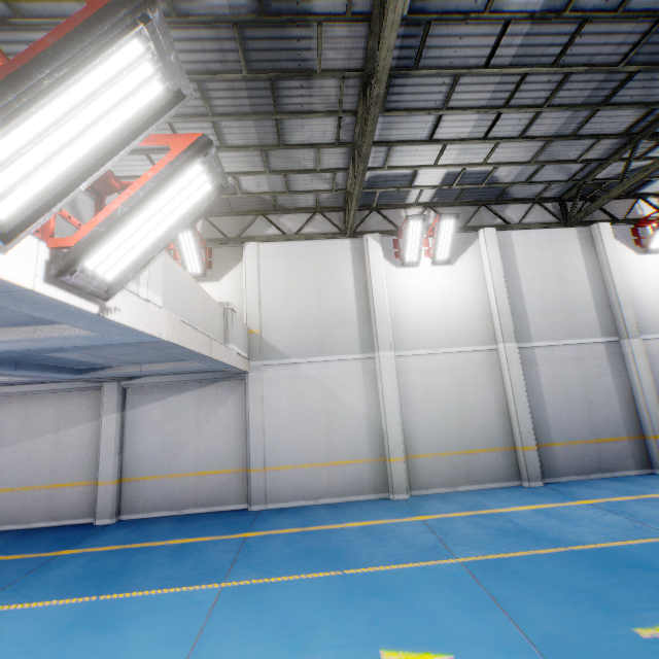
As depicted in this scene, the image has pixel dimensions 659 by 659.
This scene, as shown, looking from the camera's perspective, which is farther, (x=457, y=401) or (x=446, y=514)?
(x=457, y=401)

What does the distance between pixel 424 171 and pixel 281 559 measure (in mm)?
10304

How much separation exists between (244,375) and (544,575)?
7.94m

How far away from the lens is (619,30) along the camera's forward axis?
6.13 m

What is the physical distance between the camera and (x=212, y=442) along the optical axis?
31.6 ft

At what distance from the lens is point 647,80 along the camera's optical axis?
7234 millimetres

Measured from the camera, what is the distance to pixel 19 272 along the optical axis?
221 centimetres

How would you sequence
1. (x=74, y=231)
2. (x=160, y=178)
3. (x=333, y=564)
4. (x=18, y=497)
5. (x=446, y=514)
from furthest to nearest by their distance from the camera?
(x=18, y=497) > (x=446, y=514) > (x=333, y=564) > (x=74, y=231) > (x=160, y=178)

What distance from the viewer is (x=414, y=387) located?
32.8 ft

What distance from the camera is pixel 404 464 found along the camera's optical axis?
930 cm

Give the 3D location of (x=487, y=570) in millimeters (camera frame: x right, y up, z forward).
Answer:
(2537, -3876, 5289)

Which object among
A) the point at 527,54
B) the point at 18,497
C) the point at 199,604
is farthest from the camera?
the point at 18,497

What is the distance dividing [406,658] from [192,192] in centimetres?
539

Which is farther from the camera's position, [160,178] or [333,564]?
[333,564]

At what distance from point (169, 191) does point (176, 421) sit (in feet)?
28.1

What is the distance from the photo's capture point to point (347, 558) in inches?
237

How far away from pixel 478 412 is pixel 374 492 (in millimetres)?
3897

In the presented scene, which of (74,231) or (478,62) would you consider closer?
(74,231)

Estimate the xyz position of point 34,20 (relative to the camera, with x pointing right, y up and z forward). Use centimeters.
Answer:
(-470, 493, 525)

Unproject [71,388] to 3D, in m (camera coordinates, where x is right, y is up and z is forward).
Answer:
(-7.52, -1.73, 9.60)

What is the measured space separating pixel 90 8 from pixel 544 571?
25.9 feet

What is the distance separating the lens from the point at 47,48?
1616 millimetres

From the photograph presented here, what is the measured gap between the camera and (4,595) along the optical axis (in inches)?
222
